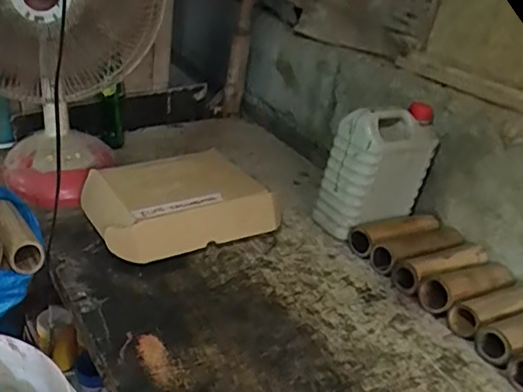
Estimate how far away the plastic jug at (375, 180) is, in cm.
100.0
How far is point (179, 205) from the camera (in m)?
0.919
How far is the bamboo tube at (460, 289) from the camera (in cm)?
88.4
